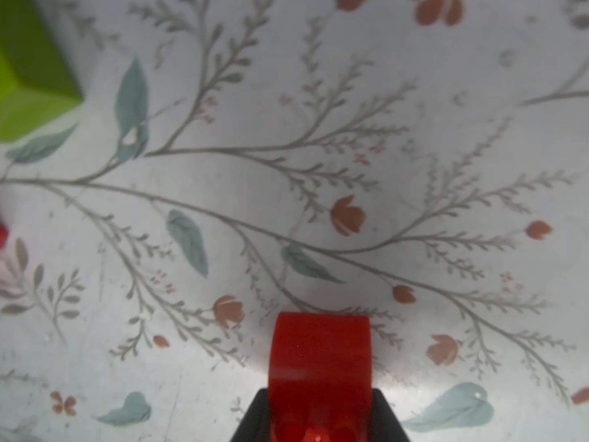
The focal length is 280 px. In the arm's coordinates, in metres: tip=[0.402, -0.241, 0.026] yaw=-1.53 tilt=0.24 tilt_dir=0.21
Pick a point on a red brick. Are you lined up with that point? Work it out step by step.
Red brick: pixel (320, 362)
Going straight down, the gripper lands at: (316, 402)
Error right in the image: about 0.001 m
Error up in the image: about 0.020 m
Image right, in the arm's axes = (cos(yaw), sin(yaw)) = (cos(-1.53), sin(-1.53)) = (0.041, -0.999)
Image up, in the arm's axes = (-sin(yaw), cos(yaw)) = (0.999, 0.041)
Move = error right * image right + error up * image up = 0.001 * (0.041, -0.999) + 0.020 * (0.999, 0.041) = (0.020, 0.000) m
New position = tip + move = (0.402, -0.241) + (0.020, 0.000) = (0.422, -0.241) m
Length of the move = sqrt(0.020^2 + 0.000^2) = 0.02000 m
Lined up (within 0.02 m)? 0.02000 >= 0.02, so no
